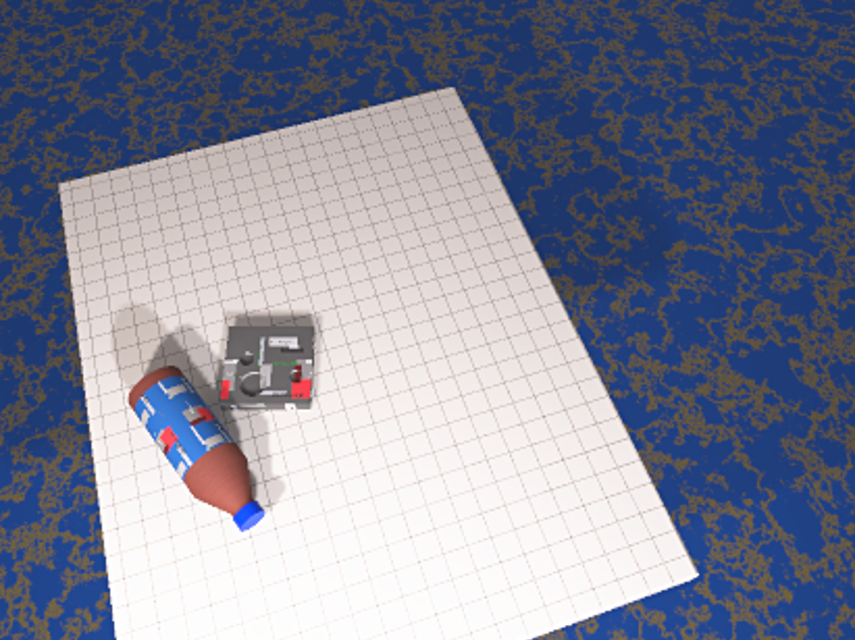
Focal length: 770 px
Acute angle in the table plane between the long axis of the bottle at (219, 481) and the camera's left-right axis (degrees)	49 deg
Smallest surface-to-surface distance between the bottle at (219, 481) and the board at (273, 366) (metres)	0.014 m
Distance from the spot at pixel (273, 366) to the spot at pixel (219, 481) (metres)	0.153 m
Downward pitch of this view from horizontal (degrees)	61 deg
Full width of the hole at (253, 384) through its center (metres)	0.030 m
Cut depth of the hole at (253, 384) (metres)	0.006 m
